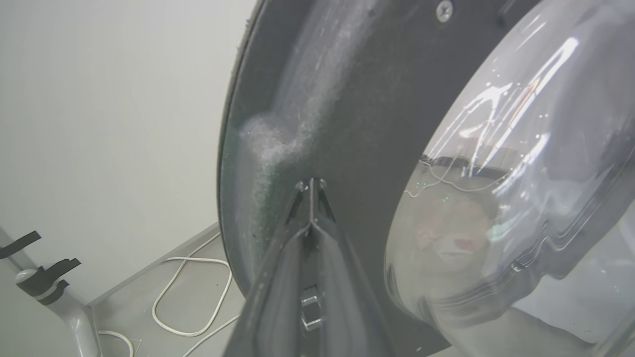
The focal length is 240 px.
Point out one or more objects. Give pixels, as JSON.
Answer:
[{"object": "glass bowl", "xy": [506, 189]}, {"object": "grey stand", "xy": [60, 303]}]

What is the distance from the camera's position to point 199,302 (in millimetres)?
730

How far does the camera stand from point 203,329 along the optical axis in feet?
2.215
